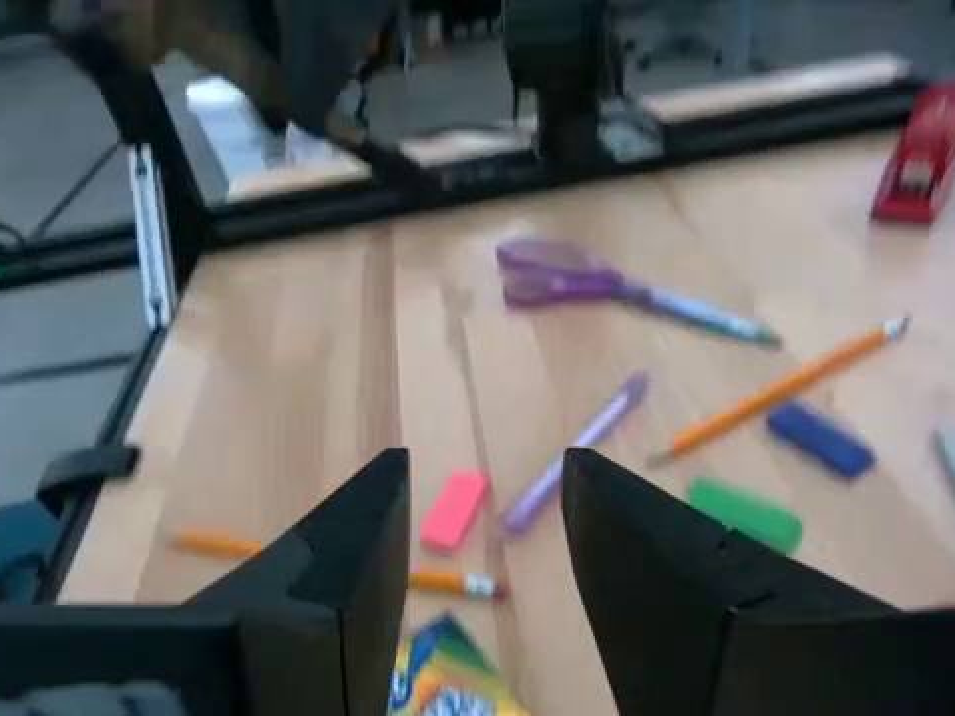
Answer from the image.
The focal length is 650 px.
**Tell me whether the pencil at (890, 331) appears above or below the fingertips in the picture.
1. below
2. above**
2

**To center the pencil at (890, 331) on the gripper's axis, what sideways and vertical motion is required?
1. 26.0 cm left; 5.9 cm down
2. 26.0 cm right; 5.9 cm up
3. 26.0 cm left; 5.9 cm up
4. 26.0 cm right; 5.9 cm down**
4

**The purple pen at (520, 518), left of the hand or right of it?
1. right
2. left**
1

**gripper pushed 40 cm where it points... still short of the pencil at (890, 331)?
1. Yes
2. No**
2

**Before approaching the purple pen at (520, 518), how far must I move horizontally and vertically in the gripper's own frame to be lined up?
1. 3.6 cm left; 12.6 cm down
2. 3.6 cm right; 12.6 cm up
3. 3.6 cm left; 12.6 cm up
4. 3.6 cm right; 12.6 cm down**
4

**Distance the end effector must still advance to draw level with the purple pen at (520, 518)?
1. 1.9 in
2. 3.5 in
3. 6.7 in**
3

